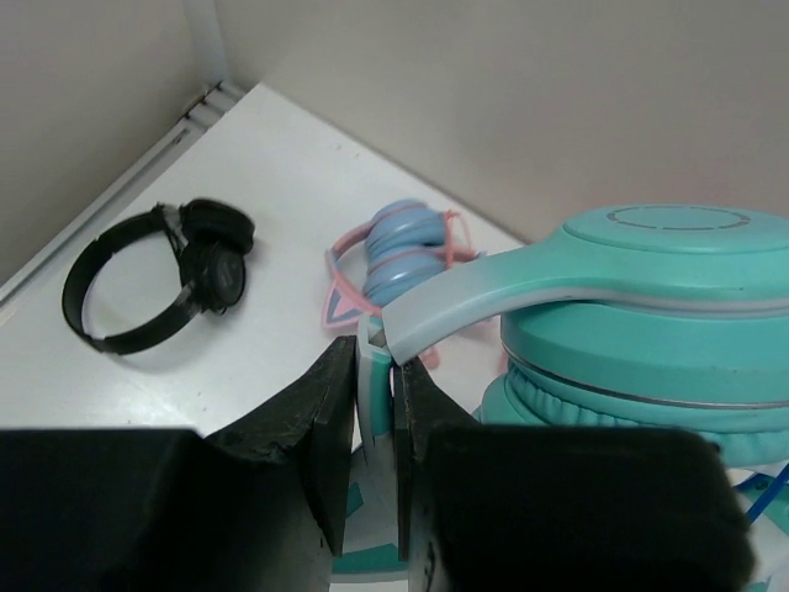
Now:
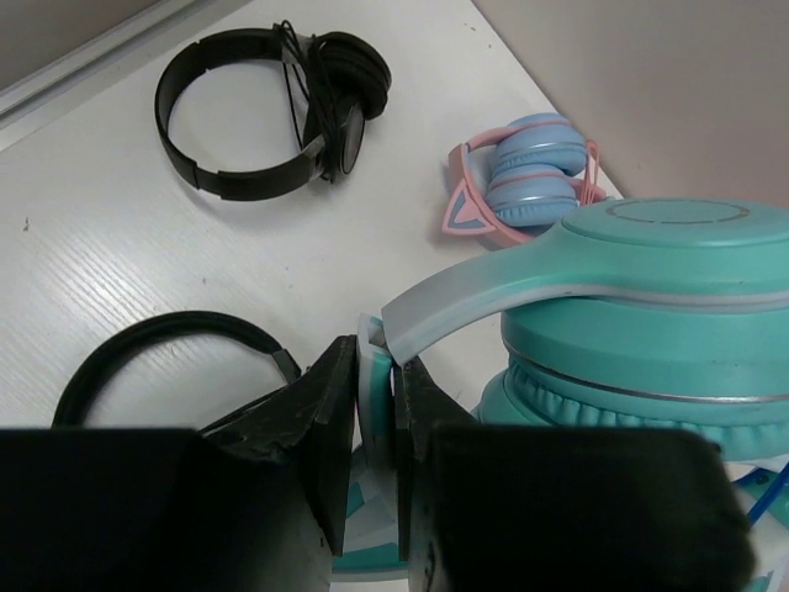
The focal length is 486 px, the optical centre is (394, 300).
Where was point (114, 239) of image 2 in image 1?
[51, 408]
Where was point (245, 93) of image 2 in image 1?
[146, 262]
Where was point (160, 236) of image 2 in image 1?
[89, 395]
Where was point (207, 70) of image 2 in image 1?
[113, 254]
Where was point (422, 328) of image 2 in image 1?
moved
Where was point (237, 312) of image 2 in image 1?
hidden
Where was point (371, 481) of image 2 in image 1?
moved
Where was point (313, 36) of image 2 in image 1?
[180, 207]
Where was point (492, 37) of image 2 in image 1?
[358, 148]
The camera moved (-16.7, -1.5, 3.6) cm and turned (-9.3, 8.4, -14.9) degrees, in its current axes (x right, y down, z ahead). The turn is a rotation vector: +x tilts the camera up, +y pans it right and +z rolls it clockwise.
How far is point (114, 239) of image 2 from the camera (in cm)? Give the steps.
In image 1: (51, 408)
Lens distortion: small
Corrected for the turn = (51, 408) rotated by (9.3, -8.4, 14.9) degrees = (-73, 225)
Disparity in x = -73 − 114 = -187 px
Pixels from centre = -73 − 394 = -467 px
Depth = (focal length × move right − pixels from centre × move ahead) / disparity = (486 × (-16.7) − (-467) × 3.6) / (-187) = (-8116.2 − (-1681.2)) / (-187) = -6435 / (-187) = 34.4 cm
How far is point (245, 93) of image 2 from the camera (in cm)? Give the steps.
In image 1: (146, 262)
Lens distortion: small
Corrected for the turn = (146, 262) rotated by (9.3, -8.4, 14.9) degrees = (69, 92)
Disparity in x = 69 − 245 = -176 px
Pixels from centre = 69 − 394 = -325 px
Depth = (focal length × move right − pixels from centre × move ahead) / disparity = (486 × (-16.7) − (-325) × 3.6) / (-176) = (-8116.2 − (-1170)) / (-176) = -6946.2 / (-176) = 39.5 cm
